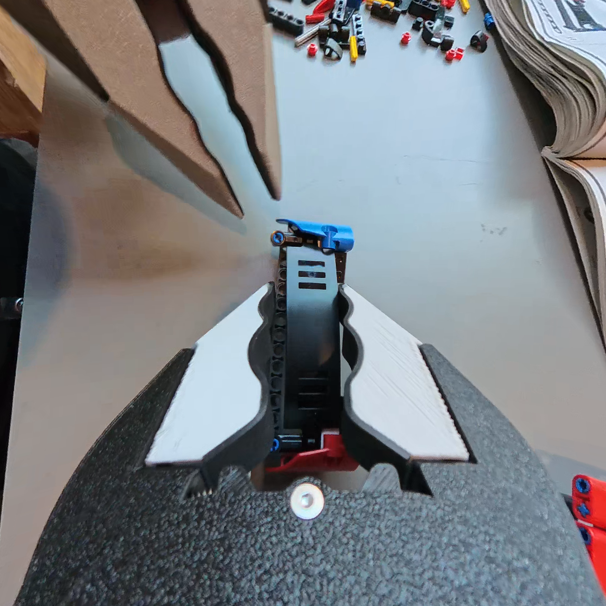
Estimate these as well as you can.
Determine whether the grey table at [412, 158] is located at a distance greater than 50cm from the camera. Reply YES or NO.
NO.
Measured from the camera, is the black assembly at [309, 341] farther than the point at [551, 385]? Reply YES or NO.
NO.
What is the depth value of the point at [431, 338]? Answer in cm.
About 16.1cm.
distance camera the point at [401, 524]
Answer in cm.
About 4.6cm.
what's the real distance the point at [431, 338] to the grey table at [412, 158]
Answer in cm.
About 12.8cm.
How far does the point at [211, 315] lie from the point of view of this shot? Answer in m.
About 0.158m.
